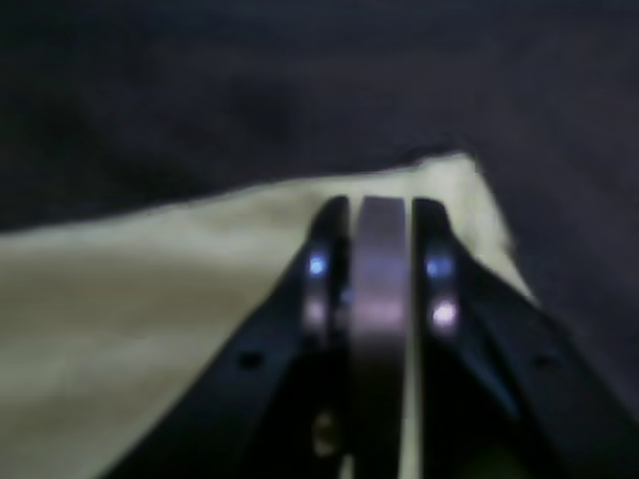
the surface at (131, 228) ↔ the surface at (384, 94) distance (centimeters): 6.9
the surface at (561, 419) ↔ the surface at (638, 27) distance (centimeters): 14.9
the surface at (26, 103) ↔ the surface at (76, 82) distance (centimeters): 1.2
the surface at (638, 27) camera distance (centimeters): 18.2
